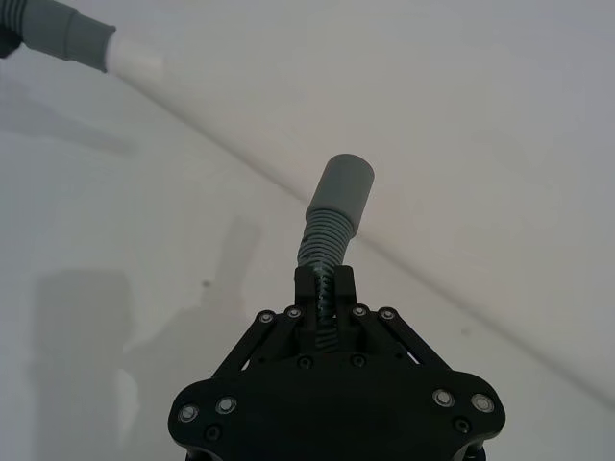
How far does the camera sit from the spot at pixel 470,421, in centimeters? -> 9.6 centimeters
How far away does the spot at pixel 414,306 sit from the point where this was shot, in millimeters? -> 316 millimeters
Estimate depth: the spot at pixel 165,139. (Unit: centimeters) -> 32.2 centimeters
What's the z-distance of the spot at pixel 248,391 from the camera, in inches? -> 4.1 inches
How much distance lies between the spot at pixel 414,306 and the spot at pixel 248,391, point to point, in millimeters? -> 236 millimeters
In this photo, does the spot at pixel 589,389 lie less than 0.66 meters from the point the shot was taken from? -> yes
